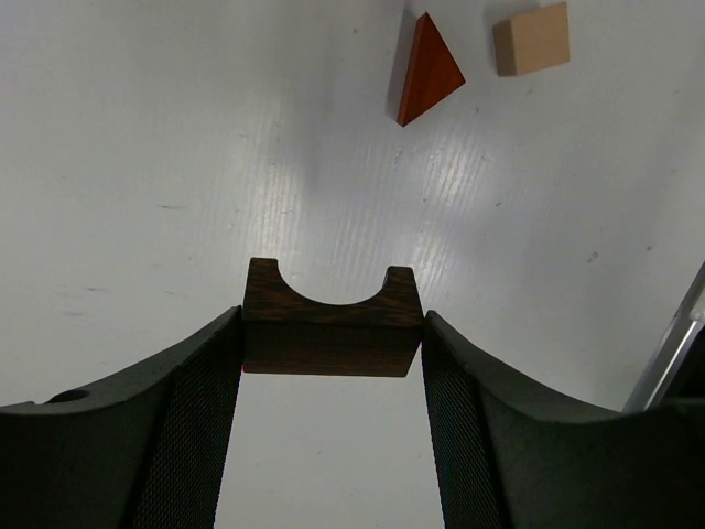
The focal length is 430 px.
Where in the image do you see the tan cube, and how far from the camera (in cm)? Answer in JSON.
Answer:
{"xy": [532, 39], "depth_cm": 22.7}

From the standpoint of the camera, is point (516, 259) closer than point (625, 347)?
Yes

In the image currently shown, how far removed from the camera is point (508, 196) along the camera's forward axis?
0.952ft

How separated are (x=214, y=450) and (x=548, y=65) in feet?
0.803

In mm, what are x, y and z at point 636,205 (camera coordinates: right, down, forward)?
(197, -43, 295)

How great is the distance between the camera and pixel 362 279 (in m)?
0.312

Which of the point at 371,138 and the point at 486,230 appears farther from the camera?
the point at 486,230

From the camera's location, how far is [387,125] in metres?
0.271

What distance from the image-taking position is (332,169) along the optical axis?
0.281m

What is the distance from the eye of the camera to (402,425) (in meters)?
0.366

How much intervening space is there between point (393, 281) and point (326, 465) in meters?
0.285

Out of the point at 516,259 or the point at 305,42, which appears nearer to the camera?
the point at 305,42

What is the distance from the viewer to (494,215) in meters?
0.295

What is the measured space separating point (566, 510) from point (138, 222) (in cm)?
30.0

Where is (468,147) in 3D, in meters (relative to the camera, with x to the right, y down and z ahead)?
(0.076, -0.077, 0.277)

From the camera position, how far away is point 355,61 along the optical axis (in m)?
0.256

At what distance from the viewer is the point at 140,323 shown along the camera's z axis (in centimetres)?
32.3

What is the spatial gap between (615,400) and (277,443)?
0.950 feet
